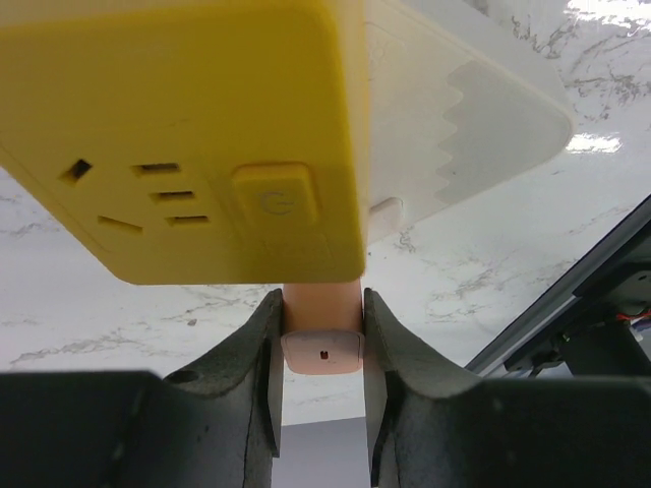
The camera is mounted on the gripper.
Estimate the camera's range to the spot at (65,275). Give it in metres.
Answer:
roughly 0.218m
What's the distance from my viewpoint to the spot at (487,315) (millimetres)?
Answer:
roughly 348mm
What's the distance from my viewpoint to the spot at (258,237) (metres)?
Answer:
roughly 0.081m
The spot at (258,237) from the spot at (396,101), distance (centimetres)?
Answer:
roughly 5.9cm
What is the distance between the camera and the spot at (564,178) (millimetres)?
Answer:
roughly 220mm
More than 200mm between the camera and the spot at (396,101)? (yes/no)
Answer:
no
